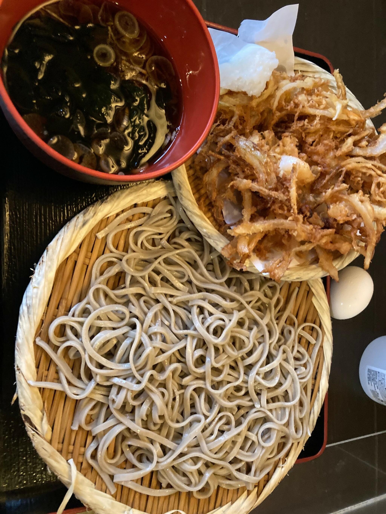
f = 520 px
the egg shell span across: 1.6 inches
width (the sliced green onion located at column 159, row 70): 0.7 inches
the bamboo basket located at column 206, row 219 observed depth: 15.6 inches
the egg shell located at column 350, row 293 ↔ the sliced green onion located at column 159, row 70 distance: 10.4 inches
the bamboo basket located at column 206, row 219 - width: 6.2 inches
